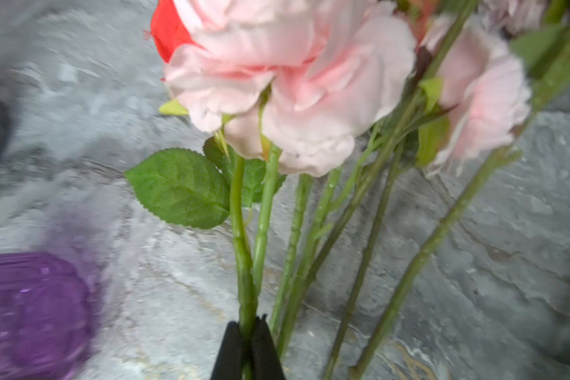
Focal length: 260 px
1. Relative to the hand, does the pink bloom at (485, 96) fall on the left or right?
right
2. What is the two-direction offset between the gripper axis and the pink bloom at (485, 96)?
99 millimetres to the right and 72 millimetres up
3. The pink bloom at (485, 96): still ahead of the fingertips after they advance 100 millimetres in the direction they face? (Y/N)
N
